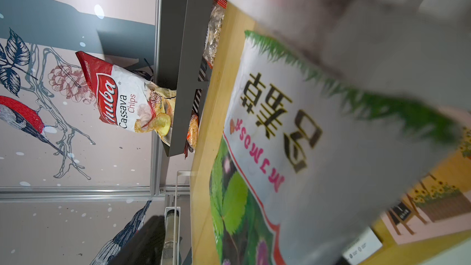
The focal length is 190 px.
What is the lateral distance, with direction, from the gripper tips to the bag seen at (135, 105)?
Left 20.1 centimetres
What's the depth of the bag seen at (135, 105) in this frame?
Approx. 40.7 centimetres
